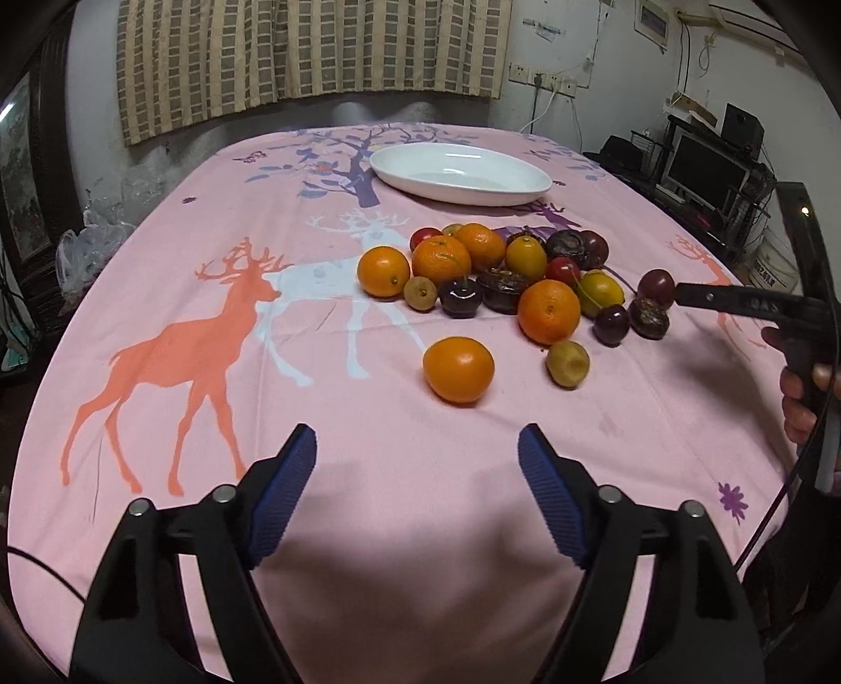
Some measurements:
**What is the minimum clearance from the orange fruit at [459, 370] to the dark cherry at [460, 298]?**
50 mm

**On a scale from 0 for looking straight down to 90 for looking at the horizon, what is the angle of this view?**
43°

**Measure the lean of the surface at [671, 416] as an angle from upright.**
90°

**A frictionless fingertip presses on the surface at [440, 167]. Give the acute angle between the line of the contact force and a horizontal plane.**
82°

